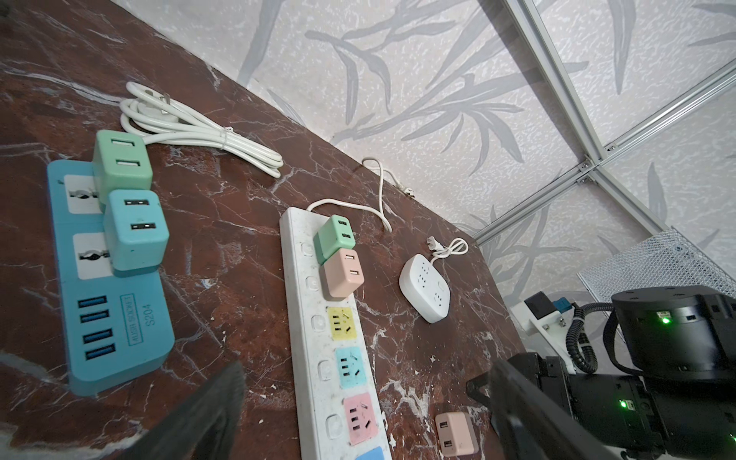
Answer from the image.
Fingertips: closer than 11 centimeters to the blue power strip near (119, 318)? Answer yes or no.

no

